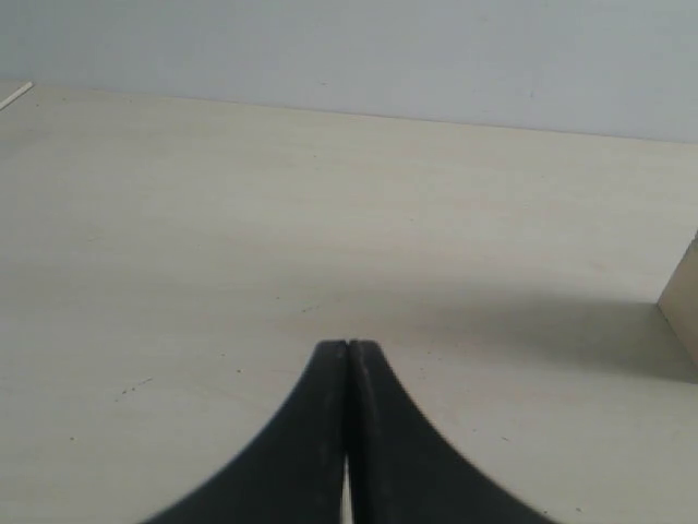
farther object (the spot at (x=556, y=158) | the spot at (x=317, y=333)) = the spot at (x=556, y=158)
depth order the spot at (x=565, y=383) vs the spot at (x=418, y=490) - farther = the spot at (x=565, y=383)
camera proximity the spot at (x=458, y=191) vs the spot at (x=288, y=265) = the spot at (x=288, y=265)
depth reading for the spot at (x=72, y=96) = 63 cm
